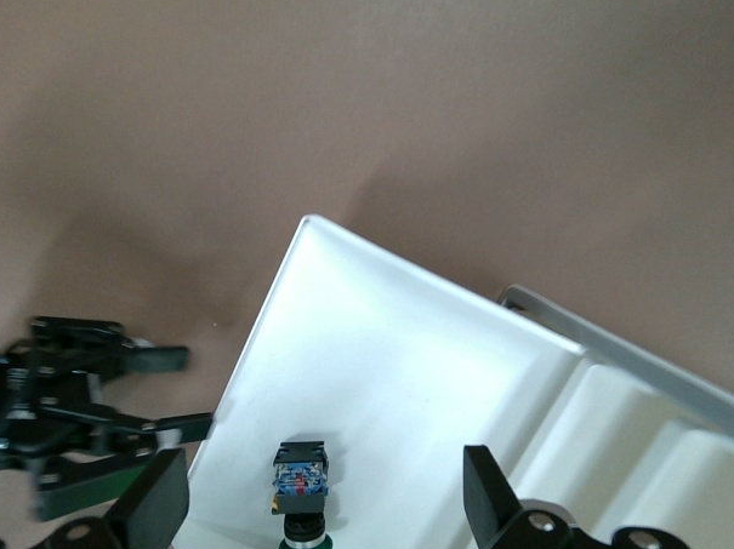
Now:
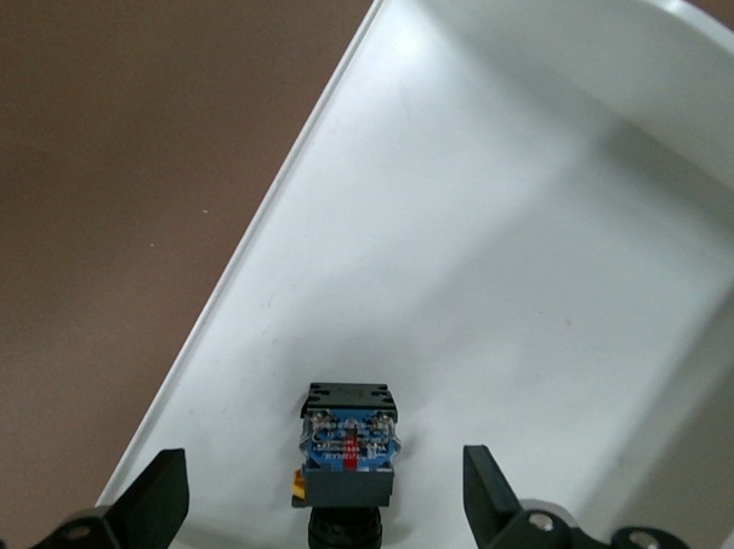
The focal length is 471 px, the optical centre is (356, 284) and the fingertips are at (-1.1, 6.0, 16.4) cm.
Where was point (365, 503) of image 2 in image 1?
[312, 510]
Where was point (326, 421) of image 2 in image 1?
[285, 469]
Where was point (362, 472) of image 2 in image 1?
[307, 494]
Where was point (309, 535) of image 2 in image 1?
[284, 528]
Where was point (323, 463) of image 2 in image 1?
[285, 491]
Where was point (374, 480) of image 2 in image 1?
[314, 498]
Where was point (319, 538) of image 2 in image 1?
[288, 530]
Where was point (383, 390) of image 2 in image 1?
[321, 446]
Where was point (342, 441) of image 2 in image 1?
[294, 479]
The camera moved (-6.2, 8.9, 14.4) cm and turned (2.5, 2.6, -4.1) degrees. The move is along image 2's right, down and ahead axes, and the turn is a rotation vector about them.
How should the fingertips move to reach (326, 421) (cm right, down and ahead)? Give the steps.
Same point in image 1: (285, 469)
Lens distortion: small
With the camera's turn undone = (285, 469) rotated by (-2.5, -2.6, 4.1) degrees = (247, 488)
Shift in x = 247 - 326 = -79 px
Pixels from centre = 247 - 356 = -109 px
Depth = (focal length · move right - pixels from centre · move ahead) / shift = (471 · (-6.2) - (-109) · 14.4) / (-79) = (-2920.2 - (-1569.6)) / (-79) = -1350.6 / (-79) = 17.1 cm
Right of the camera = (x - centre x) · depth / focal length = (326 - 356) · 17.1 / 471 = -1.1 cm
Down from the camera = (y - centre y) · depth / focal length = (421 - 284) · 17.1 / 471 = 5.0 cm
From the fingertips = (right, down, depth) - fingertips = (-1.1, 5.0, 17.1) - (-1.1, 6.0, 16.4) = (0.0, -1.0, 0.7) cm
Between the fingers? maybe
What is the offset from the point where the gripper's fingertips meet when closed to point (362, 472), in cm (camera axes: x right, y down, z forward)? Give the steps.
Same point in image 1: (307, 494)
Lens distortion: small
With the camera's turn undone = (307, 494) rotated by (-2.5, -2.6, 4.1) degrees = (268, 516)
Shift in x = 268 - 362 = -94 px
Pixels from centre = 268 - 356 = -88 px
Depth = (focal length · move right - pixels from centre · move ahead) / shift = (471 · (-6.2) - (-88) · 14.4) / (-94) = (-2920.2 - (-1267.2)) / (-94) = -1653 / (-94) = 17.6 cm
Right of the camera = (x - centre x) · depth / focal length = (362 - 356) · 17.6 / 471 = 0.2 cm
Down from the camera = (y - centre y) · depth / focal length = (472 - 284) · 17.6 / 471 = 7.0 cm
From the fingertips = (right, down, depth) - fingertips = (0.2, 7.0, 17.6) - (-1.1, 6.0, 16.4) = (1.3, 1.0, 1.2) cm
Between the fingers? maybe
